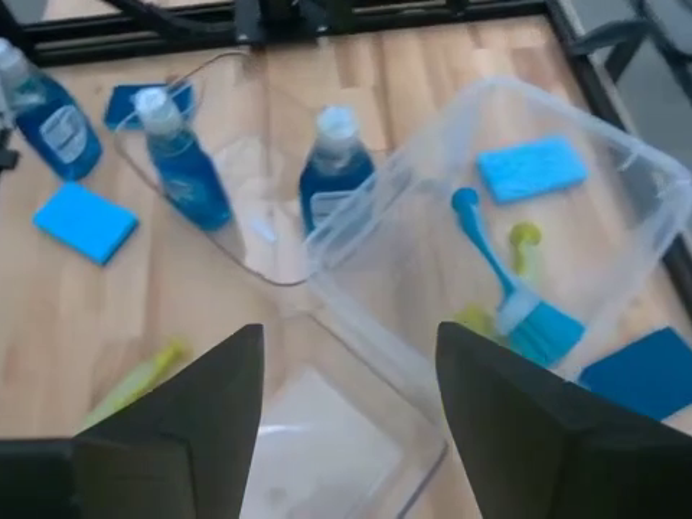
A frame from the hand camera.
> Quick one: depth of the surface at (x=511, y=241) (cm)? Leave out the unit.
50
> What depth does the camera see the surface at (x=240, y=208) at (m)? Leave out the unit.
0.52
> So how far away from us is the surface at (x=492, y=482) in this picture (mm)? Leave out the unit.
83
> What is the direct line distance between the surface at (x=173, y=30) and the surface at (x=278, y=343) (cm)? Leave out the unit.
45
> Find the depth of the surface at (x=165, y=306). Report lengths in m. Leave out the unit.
0.46
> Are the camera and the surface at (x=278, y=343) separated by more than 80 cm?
No
